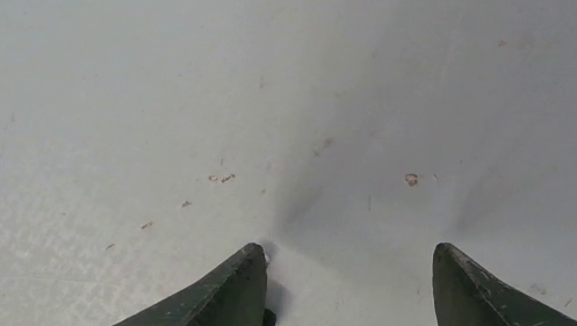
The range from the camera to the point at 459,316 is ten centimetres.
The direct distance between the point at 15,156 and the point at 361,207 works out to eleven centimetres.
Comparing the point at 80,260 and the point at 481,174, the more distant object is the point at 80,260.
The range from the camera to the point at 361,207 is fifteen centimetres.
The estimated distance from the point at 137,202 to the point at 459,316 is eleven centimetres.
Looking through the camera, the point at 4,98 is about sixteen centimetres away.
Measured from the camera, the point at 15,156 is seventeen centimetres away.
